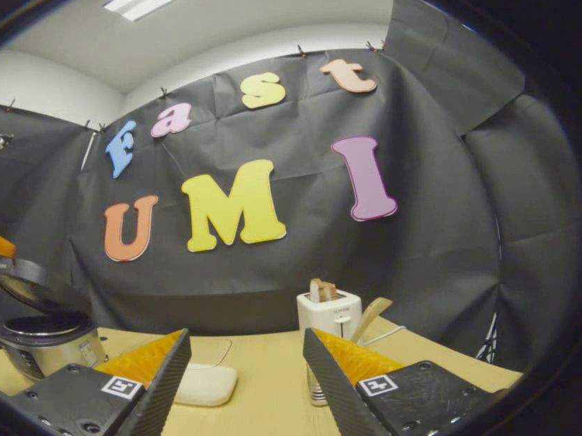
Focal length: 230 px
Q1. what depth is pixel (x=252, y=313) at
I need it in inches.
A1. 27.6

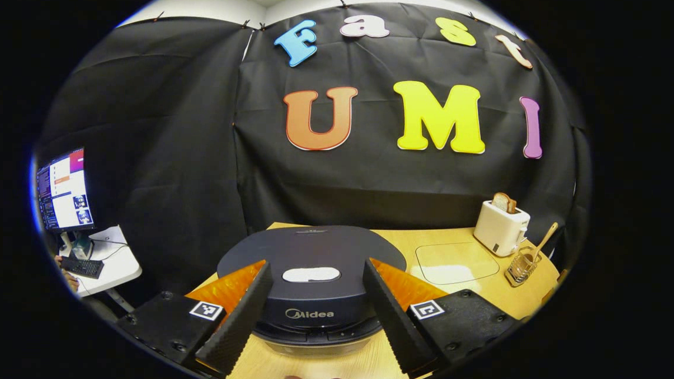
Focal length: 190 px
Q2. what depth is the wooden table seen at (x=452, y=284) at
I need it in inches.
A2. 12.7

